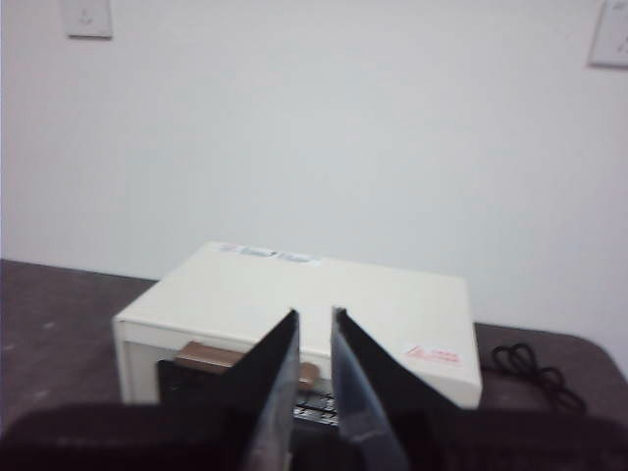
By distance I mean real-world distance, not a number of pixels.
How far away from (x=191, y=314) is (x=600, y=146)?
0.675m

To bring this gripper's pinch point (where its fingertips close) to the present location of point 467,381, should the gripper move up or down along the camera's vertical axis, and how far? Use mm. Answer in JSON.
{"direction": "down", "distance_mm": 102}

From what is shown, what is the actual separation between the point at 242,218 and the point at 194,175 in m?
0.120

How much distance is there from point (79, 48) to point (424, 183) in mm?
649

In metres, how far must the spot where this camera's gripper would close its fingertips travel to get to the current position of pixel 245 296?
0.373

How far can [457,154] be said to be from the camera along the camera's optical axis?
2.467ft

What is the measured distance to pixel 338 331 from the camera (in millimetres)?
115

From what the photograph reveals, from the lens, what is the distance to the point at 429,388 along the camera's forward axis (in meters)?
0.088

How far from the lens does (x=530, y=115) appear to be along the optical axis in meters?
0.714

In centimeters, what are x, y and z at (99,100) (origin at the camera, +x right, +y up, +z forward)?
(-40.4, 24.3, 80.8)

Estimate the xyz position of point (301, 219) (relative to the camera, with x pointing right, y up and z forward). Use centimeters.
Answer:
(-3.8, 2.8, 83.7)

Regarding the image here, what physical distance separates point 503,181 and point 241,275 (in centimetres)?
48.3

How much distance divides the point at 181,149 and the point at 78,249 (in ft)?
1.084

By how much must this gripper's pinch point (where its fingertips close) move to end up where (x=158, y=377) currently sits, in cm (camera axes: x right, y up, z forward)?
(-17.2, -12.5, 33.4)

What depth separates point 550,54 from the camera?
678 mm

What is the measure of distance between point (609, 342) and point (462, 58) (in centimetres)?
60.1

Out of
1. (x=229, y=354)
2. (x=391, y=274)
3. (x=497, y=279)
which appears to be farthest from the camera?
(x=497, y=279)

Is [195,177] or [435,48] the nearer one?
[435,48]

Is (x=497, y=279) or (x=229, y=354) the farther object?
(x=497, y=279)

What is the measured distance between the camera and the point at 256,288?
51.0cm

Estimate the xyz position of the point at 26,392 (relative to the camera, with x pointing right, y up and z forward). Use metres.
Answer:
(-0.405, -0.218, 0.606)

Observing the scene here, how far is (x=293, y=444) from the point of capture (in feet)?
1.508

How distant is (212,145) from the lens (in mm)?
809

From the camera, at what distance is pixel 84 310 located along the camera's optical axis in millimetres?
806

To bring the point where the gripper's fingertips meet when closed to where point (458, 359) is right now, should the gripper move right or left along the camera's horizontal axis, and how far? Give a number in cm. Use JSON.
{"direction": "right", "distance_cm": 12.7}

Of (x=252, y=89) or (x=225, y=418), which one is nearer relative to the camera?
(x=225, y=418)

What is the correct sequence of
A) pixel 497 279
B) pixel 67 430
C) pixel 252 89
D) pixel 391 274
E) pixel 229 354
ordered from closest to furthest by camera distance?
pixel 67 430 < pixel 229 354 < pixel 391 274 < pixel 252 89 < pixel 497 279
